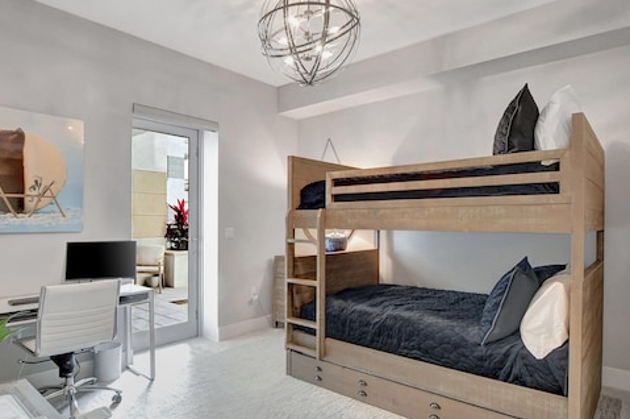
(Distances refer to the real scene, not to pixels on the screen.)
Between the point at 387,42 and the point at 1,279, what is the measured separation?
3531mm

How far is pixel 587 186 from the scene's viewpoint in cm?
220

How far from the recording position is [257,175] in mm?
4623

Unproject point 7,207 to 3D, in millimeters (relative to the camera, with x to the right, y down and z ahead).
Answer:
(-2158, -13, 2831)

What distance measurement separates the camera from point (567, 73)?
3328 mm

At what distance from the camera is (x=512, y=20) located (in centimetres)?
321

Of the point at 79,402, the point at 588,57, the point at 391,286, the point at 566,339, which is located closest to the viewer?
the point at 566,339

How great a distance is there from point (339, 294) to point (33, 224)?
2406mm

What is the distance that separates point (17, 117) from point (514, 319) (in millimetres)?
3518

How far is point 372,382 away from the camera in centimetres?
278

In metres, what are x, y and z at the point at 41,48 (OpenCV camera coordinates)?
(-2.02, -1.19, 3.01)

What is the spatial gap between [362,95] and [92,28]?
246 cm

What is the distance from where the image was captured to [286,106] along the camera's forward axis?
4764 mm

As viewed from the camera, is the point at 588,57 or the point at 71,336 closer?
the point at 71,336

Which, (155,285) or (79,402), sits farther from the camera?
(155,285)

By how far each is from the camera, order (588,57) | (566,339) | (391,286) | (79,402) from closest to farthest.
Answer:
(566,339), (79,402), (588,57), (391,286)

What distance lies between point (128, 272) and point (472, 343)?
2.59 metres

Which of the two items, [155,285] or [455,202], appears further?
[155,285]

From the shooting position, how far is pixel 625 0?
2769 mm

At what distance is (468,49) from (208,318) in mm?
3498

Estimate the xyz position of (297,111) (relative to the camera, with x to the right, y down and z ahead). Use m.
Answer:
(-0.20, -1.13, 4.77)

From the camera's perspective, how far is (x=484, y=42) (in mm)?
3348

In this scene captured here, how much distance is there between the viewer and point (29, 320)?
97.8 inches
